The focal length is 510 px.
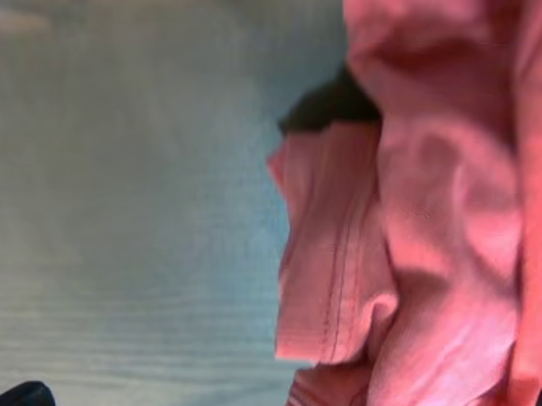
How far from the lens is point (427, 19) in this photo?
0.180 metres

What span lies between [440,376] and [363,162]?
0.066m

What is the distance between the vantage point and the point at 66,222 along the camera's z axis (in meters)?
0.246

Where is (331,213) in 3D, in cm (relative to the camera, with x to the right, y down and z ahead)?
(1.8, 0.3, 15.2)

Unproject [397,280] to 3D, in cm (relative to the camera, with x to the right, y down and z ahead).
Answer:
(3.5, 2.1, 13.9)

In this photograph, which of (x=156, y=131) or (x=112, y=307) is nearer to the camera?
(x=156, y=131)

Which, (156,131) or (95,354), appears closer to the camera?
(156,131)

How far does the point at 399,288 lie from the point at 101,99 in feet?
0.494

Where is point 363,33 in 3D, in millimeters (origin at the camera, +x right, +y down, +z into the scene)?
(34, -61, 187)

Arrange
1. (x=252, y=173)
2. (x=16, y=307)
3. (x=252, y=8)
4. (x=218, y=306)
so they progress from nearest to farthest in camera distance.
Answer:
(x=252, y=8)
(x=252, y=173)
(x=218, y=306)
(x=16, y=307)

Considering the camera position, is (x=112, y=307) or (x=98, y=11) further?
(x=112, y=307)

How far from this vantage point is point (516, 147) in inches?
5.57

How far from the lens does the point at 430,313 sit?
13.4cm

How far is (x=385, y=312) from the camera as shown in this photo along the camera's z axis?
138 mm

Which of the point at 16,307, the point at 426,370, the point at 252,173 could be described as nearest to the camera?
the point at 426,370

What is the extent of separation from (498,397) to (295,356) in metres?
0.068

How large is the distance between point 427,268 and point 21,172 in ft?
0.630

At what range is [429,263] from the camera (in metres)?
0.136

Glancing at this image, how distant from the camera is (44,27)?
21.6cm

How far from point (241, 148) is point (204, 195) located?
0.028m

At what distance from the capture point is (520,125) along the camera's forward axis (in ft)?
0.463

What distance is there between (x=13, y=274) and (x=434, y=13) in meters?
0.229

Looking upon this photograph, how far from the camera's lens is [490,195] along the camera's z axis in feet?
0.456
